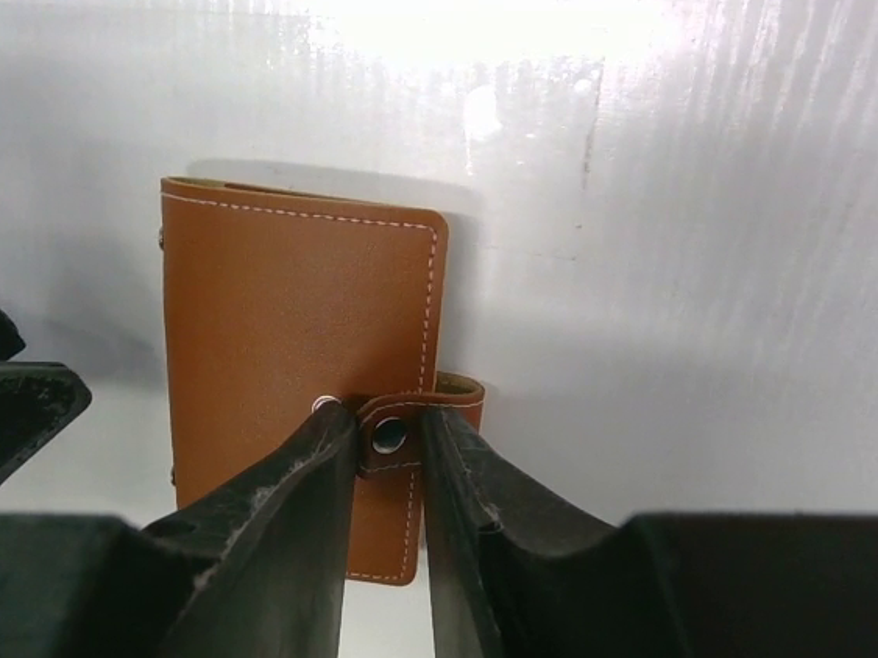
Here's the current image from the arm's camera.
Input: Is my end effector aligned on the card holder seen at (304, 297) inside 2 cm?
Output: No
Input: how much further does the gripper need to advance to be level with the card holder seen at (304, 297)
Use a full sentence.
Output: Counting only the direction the gripper points, the card holder seen at (304, 297) is ahead of the jaw tips by 2.1 cm.
